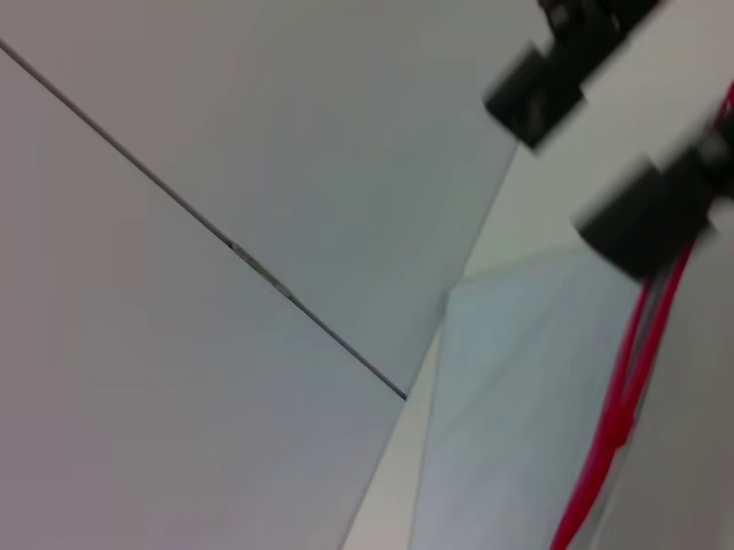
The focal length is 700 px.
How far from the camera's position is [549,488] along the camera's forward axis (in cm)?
36.5

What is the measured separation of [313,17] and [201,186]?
0.437 feet

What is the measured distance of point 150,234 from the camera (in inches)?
14.05

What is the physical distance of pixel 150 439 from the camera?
0.358m

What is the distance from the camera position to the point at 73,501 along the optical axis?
332 millimetres

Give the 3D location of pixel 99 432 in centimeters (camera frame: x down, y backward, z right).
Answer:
(7.5, -34.0, -12.5)

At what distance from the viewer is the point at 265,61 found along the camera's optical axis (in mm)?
404

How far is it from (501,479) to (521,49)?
1.171 ft

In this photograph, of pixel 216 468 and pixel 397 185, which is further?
pixel 397 185

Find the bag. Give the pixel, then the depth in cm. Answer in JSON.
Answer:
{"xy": [516, 379], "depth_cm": 42.4}

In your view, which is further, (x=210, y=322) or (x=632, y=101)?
(x=632, y=101)

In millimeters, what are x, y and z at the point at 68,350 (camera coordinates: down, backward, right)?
(34, -330, -136)

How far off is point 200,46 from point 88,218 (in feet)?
0.368

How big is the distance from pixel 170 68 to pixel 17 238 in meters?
0.117

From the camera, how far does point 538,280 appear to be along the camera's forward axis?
0.463 meters

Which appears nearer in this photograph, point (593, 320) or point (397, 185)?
point (593, 320)

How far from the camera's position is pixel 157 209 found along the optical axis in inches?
14.16

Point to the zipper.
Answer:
[619,401]

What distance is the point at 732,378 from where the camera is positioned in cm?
32.0
